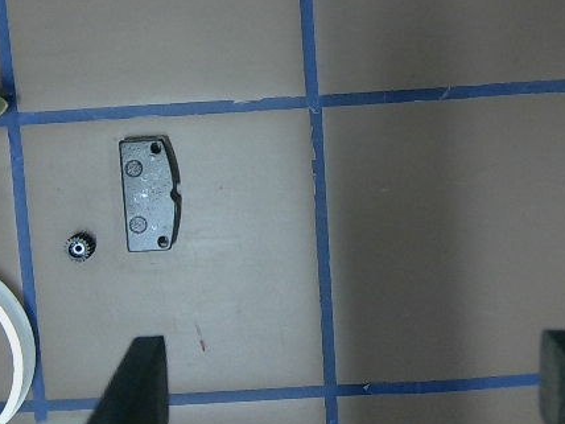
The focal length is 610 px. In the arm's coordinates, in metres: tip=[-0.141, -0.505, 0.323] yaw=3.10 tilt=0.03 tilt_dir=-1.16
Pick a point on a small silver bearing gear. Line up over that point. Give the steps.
Small silver bearing gear: pixel (79, 243)
Spot straight below the gripper: (322, 165)
Gap right in the picture ≈ -0.195 m
Gap up in the picture ≈ -0.059 m
Picture right, in the arm's axes = (cos(yaw), sin(yaw)) = (cos(3.10), sin(3.10)) = (-0.999, 0.042)
Picture up, in the arm's axes = (-sin(yaw), cos(yaw)) = (-0.042, -0.999)
Move = gap right × picture right + gap up × picture up = -0.195 × (-0.999, 0.042) + (-0.059) × (-0.042, -0.999) = (0.197, 0.051) m
Target = tip + move = (-0.141, -0.505) + (0.197, 0.051) = (0.056, -0.454) m
Length of the move = √(0.197² + 0.051²) = 0.203 m
Lined up before moving (within 0.02 m)? 0.203 ≥ 0.02, so no
